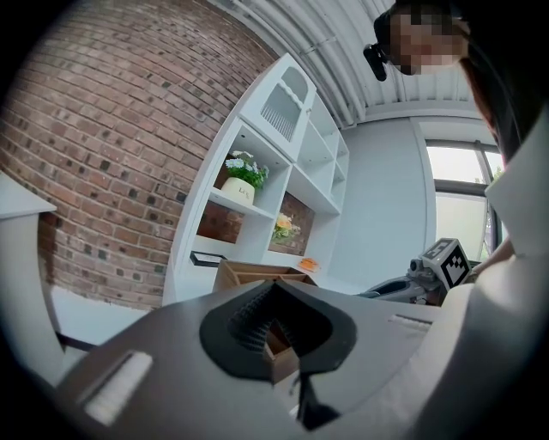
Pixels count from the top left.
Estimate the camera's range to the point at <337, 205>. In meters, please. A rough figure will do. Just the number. 1.03
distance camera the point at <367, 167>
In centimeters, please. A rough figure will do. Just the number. 122
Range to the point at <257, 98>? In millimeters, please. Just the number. 370
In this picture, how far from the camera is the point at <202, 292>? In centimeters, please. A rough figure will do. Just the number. 26
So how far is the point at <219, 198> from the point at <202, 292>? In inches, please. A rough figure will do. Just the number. 12
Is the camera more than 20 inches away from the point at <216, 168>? No
